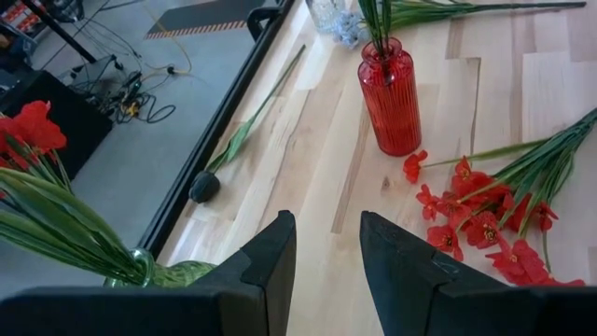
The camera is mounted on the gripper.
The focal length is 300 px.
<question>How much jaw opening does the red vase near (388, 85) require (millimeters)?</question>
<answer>48 millimeters.</answer>
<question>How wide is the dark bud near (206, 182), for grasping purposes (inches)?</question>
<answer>1.3 inches.</answer>
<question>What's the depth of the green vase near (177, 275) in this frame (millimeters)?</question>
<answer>262 millimeters.</answer>
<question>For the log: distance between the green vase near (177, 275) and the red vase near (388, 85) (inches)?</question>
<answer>9.9 inches.</answer>
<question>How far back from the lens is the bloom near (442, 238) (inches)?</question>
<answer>9.8 inches.</answer>
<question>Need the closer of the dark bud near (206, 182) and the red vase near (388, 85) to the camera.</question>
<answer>The red vase.</answer>
